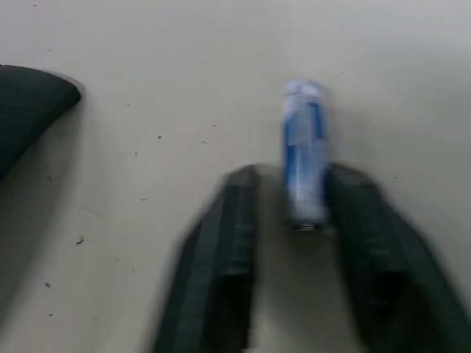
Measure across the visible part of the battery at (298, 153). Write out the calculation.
True span ≈ 1.4 cm
Edge pixels: (283, 154), (328, 153)
Span in pixels = √((328 − 283)² + (154 − 153)²) = 45 px
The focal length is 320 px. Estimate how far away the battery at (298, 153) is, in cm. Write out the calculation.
Depth = focal length × true span ÷ span in pixels = 320 × 1.4 ÷ 45 = 10.0 cm
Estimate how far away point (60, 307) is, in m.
0.085
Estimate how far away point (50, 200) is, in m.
0.100
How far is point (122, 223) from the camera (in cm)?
9.6
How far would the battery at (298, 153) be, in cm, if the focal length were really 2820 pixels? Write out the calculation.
Depth = focal length × true span ÷ span in pixels = 2820 × 1.4 ÷ 45 = 87.7 cm
